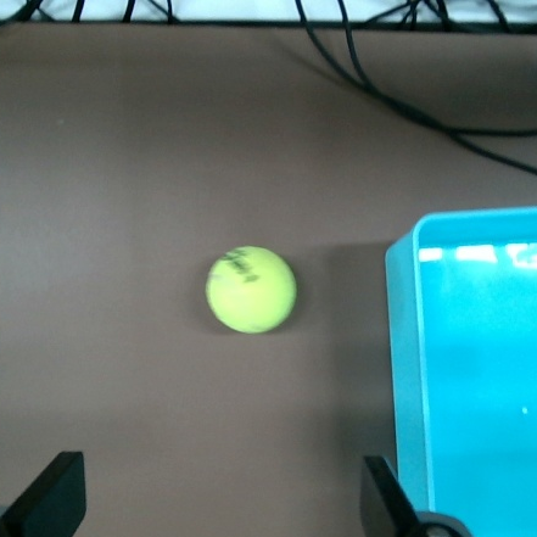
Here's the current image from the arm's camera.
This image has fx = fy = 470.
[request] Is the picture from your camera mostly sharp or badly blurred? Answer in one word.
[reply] Sharp
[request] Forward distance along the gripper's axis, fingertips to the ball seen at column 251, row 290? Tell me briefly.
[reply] 0.187 metres more.
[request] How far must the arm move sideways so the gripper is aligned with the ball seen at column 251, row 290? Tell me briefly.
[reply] That's 0.008 metres right.
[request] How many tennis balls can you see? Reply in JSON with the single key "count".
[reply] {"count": 1}
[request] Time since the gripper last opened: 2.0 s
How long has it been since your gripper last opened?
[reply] My gripper last opened 2.0 s ago.
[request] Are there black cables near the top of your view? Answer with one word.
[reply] Yes
